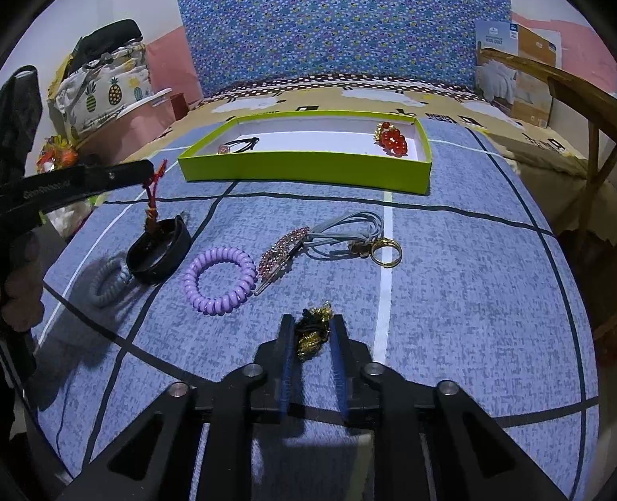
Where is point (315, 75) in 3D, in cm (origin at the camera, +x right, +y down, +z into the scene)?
(3.8, -99.7, 113.2)

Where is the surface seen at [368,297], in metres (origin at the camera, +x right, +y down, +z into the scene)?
(0.035, 0.027, 0.137)

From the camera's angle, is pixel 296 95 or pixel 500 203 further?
pixel 296 95

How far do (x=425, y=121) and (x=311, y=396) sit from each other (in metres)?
0.431

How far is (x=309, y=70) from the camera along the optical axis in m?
1.111

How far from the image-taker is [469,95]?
2.951 ft

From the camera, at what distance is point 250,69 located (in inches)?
44.33

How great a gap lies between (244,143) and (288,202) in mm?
184

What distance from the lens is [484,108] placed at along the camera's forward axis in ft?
2.467

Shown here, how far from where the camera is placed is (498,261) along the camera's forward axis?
14.0cm

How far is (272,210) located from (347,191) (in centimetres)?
6.8

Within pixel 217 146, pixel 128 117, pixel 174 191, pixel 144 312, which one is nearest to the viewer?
pixel 144 312

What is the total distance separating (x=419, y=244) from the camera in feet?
0.525

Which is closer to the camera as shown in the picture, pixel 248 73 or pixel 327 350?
pixel 327 350

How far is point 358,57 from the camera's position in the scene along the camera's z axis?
101.4 centimetres

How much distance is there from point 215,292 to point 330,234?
8.9cm

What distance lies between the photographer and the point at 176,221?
0.610ft
